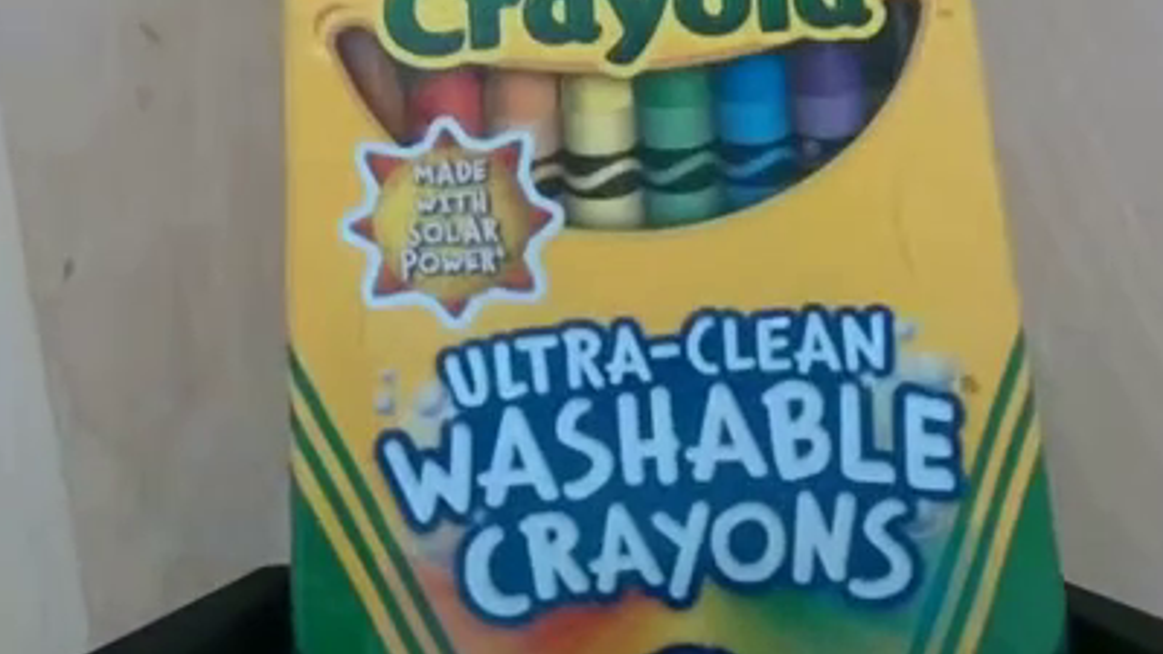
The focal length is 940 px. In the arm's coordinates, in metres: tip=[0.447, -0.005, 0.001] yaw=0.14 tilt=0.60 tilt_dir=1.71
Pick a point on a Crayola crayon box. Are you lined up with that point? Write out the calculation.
Crayola crayon box: at (678, 585)
Spot straight below the gripper: (646, 611)
Error right in the image ≈ 0.000 m
Error up in the image ≈ 0.000 m
Image right, in the arm's axes = (cos(yaw), sin(yaw)) = (cos(0.14), sin(0.14)) = (0.990, 0.140)
Image up, in the arm's axes = (-sin(yaw), cos(yaw)) = (-0.140, 0.990)
Move = error right × image right + error up × image up = 0.000 × (0.990, 0.140) + 0.000 × (-0.140, 0.990) = (0.000, 0.000) m
Goal = tip + move = (0.447, -0.005) + (0.000, 0.000) = (0.447, -0.005) m
Length of the move = √(0.000² + 0.000²) = 0.000 m
Lined up (within 0.02 m)? 0.000 < 0.02, so yes
